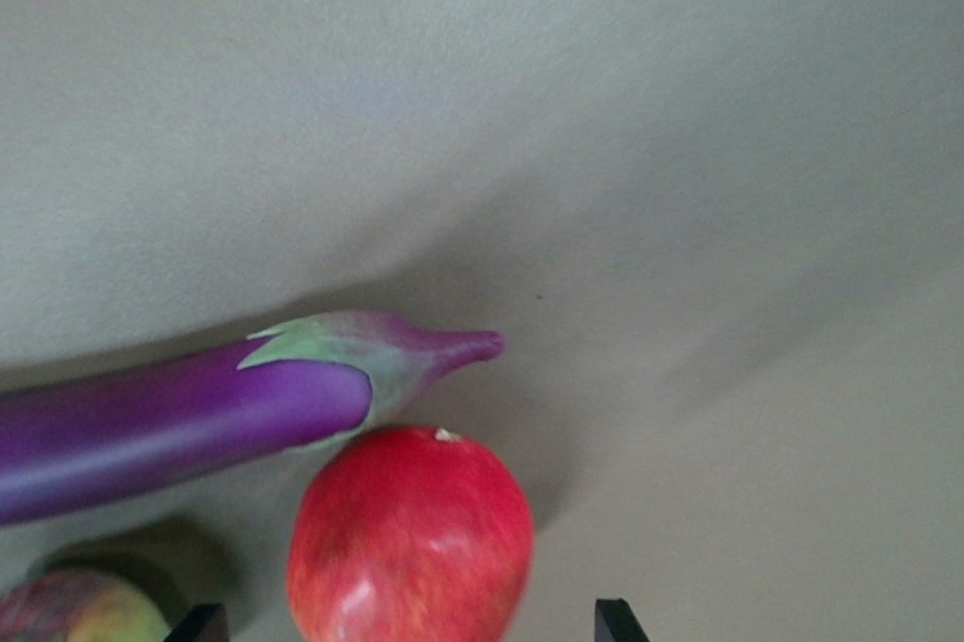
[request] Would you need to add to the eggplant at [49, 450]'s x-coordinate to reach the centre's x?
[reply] yes
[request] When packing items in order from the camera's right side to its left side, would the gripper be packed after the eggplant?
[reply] no
